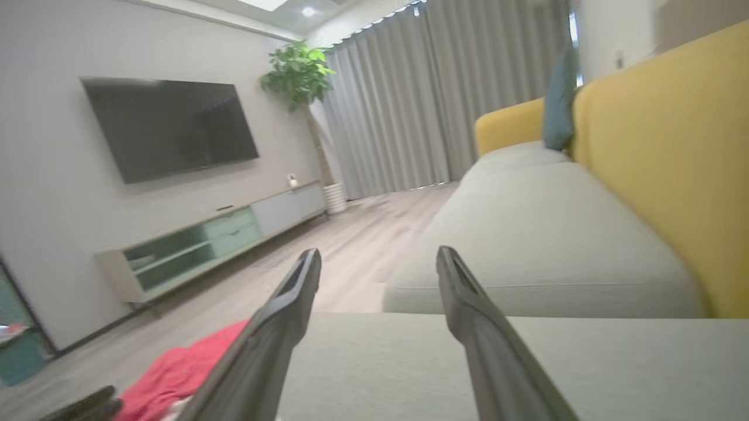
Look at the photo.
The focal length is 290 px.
Input: Compare the depth of the plant and the TV. Which is farther?
Output: The plant
Input: need width of the TV
In cm, please. A rough figure will do. Say it as you would aloud.
Output: Seventy-four centimetres
Input: Could you estimate how far the white ribbed cylinder is from the camera? In cm, please. A rough figure will do. Say it as you would aloud.
Output: Three hundred sixty-one centimetres
